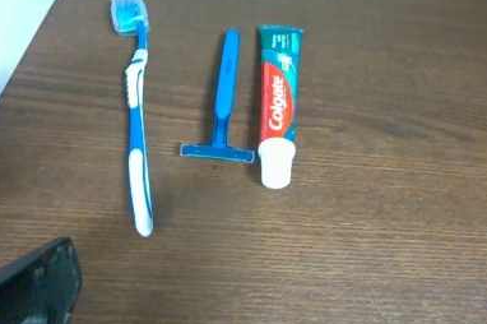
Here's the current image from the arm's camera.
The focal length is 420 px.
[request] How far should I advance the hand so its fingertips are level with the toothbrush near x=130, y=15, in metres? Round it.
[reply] 0.23 metres
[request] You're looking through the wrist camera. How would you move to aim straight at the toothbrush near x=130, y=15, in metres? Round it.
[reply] Left: 0.11 metres, then up: 0.01 metres
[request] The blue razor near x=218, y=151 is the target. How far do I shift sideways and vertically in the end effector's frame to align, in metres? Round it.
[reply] Left: 0.04 metres, then down: 0.06 metres
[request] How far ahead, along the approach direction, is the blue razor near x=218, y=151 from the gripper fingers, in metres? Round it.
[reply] 0.15 metres
